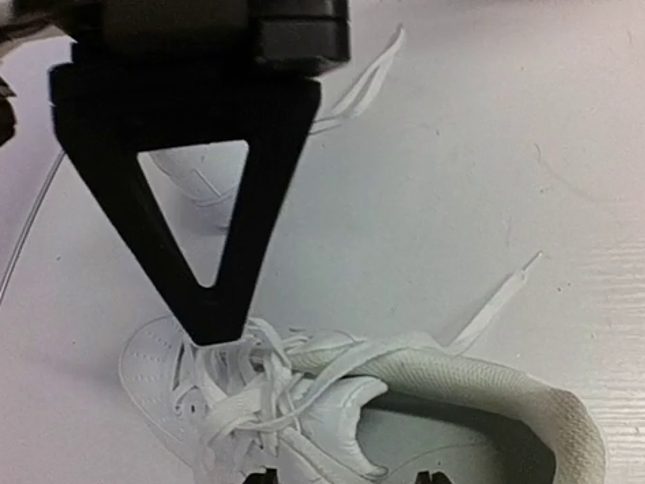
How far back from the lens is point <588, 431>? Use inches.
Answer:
Approximately 4.4 in.
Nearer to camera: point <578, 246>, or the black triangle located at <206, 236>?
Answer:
That's point <578, 246>.
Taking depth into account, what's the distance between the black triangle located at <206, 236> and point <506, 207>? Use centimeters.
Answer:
Close to 22.7 cm.
